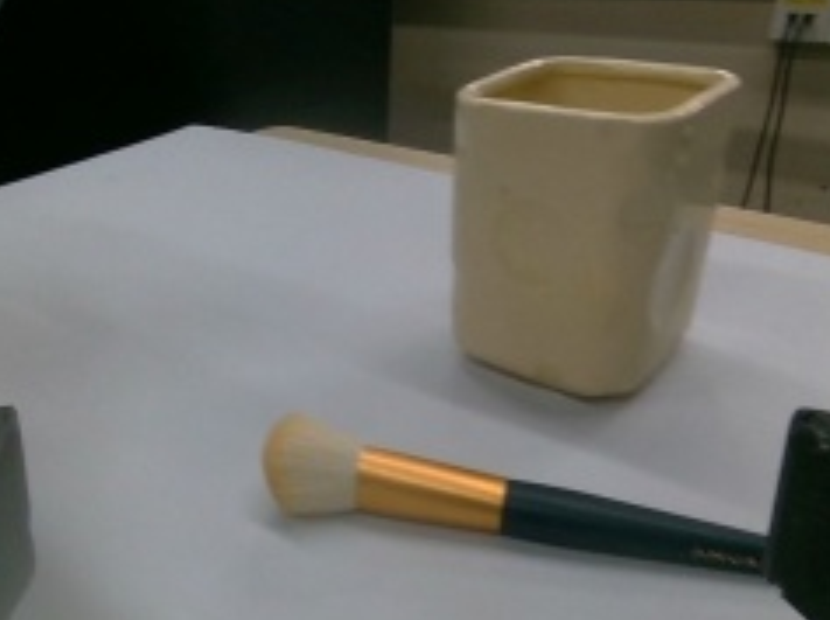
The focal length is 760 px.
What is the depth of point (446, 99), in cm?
166.7
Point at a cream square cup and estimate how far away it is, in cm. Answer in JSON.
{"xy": [590, 134], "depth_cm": 23.8}
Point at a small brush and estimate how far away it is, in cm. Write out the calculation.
Pixel: (330, 478)
Endpoints: (265, 456), (675, 563)
Apparent size = √((675 - 265)² + (563 - 456)²) = 424 px
Actual size ≈ 12.6 cm
Distance = focal length · actual size / apparent size = 760 · 12.6 / 424 = 22.6 cm
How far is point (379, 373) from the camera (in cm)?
32.1
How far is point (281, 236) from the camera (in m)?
0.454
